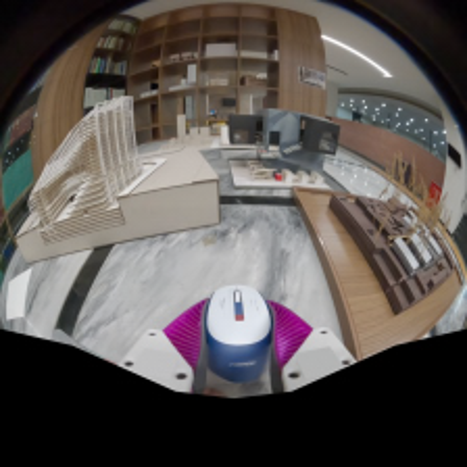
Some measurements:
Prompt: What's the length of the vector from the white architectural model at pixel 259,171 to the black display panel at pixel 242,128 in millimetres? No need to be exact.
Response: 150 mm.

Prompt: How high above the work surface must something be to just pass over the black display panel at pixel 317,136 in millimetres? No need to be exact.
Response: 194 mm.

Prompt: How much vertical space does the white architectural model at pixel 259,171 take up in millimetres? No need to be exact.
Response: 36 mm.

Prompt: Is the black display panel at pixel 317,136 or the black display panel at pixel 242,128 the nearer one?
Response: The black display panel at pixel 317,136.

